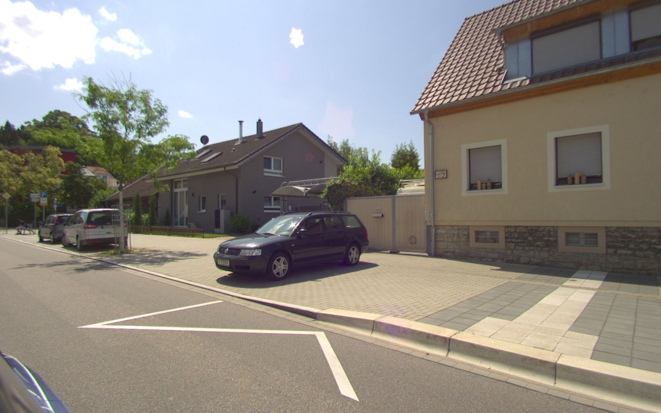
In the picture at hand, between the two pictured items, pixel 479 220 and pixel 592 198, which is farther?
pixel 479 220

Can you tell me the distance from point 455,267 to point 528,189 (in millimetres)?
3003

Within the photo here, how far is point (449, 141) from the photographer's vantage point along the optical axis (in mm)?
11757

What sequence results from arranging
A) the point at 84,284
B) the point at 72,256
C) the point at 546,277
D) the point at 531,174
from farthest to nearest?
1. the point at 72,256
2. the point at 531,174
3. the point at 546,277
4. the point at 84,284

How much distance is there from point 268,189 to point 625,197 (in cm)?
2097

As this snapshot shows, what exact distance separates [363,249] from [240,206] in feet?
51.9

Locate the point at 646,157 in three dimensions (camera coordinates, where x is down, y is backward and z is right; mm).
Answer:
(-1134, -8661, 7436)

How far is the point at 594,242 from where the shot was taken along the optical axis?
944 cm

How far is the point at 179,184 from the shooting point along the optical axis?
99.3 feet

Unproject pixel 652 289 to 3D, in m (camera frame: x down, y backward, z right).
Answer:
(1.71, -7.78, 6.81)

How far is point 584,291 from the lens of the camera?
7.50 meters

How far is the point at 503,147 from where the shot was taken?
1071cm

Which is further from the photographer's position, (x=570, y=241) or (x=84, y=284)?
(x=570, y=241)

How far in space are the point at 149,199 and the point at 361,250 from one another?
28.7 m

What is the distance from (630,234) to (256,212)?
67.9 ft

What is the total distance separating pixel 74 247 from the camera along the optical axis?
49.4 ft

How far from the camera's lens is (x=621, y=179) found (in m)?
8.94

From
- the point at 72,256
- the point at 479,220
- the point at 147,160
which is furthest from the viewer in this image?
the point at 72,256

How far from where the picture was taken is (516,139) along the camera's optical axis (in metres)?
10.5

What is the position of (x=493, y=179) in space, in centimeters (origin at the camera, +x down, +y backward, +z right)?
(-80, -1107, 496)

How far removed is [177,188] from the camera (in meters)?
31.3

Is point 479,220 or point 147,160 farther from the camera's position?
point 147,160

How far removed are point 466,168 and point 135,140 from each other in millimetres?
13251
